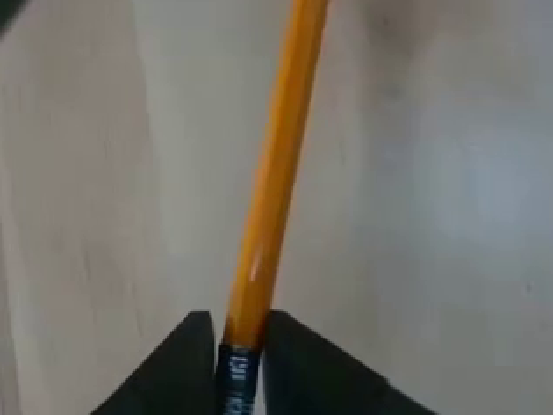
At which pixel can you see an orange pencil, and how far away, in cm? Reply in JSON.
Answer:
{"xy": [278, 180], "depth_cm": 9.5}

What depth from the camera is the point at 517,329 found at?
12.2 cm

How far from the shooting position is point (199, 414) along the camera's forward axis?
0.067m

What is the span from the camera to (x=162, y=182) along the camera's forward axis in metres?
0.134

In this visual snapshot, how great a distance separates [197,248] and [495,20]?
0.081 meters

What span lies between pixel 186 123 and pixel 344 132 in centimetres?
3.7

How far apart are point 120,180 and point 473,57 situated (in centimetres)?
8.3

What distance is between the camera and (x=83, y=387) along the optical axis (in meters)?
0.129

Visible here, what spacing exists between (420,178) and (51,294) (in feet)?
0.294

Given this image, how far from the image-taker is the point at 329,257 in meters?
0.128

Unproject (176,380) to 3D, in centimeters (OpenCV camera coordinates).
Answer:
(-1.3, 2.3, 7.3)

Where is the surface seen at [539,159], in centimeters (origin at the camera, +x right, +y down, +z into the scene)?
(5.3, -1.0, 12.7)

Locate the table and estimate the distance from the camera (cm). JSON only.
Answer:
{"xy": [532, 180], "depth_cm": 12.6}

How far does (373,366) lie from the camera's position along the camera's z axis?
4.86 inches

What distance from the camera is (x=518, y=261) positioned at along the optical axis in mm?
124

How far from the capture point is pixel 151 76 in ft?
0.454
